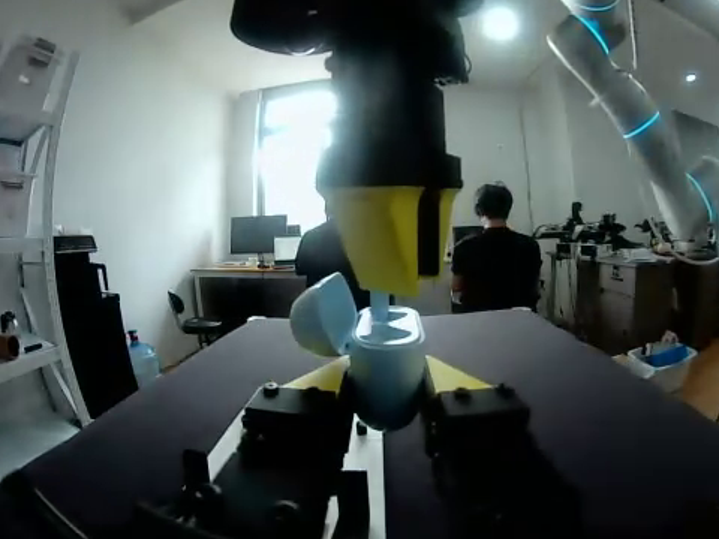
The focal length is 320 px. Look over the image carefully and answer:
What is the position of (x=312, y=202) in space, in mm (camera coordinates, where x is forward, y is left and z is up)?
(2861, 443, 612)

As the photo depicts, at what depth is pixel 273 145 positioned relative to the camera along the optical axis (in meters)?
2.851

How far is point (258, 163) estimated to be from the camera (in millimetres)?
2889

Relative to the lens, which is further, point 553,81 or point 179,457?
point 553,81

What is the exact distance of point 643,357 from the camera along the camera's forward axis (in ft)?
3.232

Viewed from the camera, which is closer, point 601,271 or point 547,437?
point 547,437

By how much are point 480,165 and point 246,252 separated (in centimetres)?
229.2

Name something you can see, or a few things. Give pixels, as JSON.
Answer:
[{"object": "white earbud", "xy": [379, 306]}]

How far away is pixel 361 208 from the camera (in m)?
0.085

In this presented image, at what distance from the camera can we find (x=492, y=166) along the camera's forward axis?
2.725 meters

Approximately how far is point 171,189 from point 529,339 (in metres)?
2.515

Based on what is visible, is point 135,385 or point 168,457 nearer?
point 168,457

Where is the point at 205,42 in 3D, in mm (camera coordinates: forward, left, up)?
(1768, 1255, 1712)

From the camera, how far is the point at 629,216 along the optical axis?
2.072 metres

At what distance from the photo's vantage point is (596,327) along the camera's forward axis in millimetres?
1571

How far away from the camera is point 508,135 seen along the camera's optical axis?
104.81 inches

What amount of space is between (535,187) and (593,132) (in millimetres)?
846

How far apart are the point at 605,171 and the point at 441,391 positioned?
10.419ft
